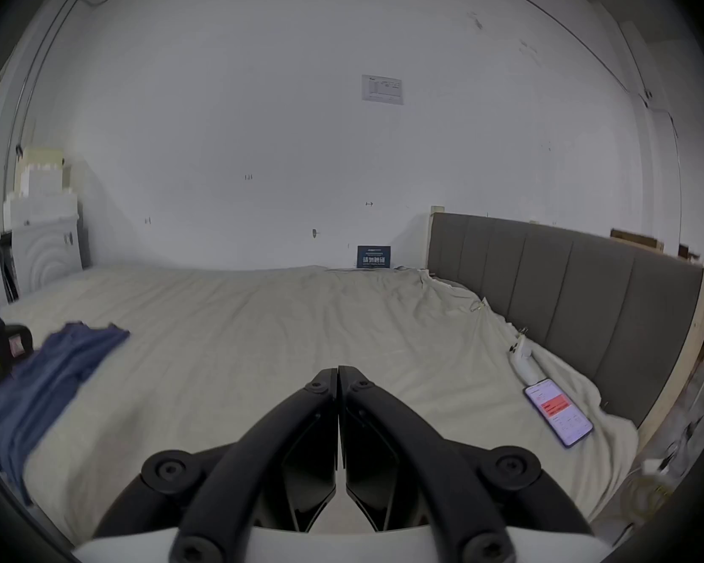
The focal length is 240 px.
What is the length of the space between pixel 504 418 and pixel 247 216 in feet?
4.03

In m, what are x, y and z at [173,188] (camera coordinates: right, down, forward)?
(-0.940, -0.478, 0.977)

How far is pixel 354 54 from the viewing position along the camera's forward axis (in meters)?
0.89

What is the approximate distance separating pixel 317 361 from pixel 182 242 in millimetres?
1091

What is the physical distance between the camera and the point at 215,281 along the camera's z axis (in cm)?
87.9

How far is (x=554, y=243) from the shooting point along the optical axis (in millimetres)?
426

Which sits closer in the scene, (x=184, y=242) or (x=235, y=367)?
(x=235, y=367)

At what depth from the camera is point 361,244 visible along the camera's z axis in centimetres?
121.3

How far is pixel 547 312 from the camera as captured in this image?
17.46 inches

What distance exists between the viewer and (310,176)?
107.8 cm

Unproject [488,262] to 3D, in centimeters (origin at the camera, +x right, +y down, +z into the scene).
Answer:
(43.5, -5.4, 69.2)

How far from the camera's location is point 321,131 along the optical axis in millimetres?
1015

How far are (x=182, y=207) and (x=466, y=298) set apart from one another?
136.3 centimetres

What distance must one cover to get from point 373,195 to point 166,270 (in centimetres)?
112.7

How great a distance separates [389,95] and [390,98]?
0.068 feet

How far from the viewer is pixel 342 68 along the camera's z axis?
0.91 meters

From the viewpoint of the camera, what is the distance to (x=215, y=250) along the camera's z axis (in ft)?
3.65

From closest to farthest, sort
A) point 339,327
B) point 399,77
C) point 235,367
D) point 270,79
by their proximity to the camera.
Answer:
1. point 235,367
2. point 339,327
3. point 270,79
4. point 399,77

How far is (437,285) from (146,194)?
1.54 m

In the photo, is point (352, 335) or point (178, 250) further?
point (178, 250)

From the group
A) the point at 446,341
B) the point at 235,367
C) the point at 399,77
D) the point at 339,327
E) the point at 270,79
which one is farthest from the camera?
the point at 399,77

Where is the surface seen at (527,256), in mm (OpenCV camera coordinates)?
(456, -56, 516)

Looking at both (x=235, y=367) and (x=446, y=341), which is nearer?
(x=235, y=367)
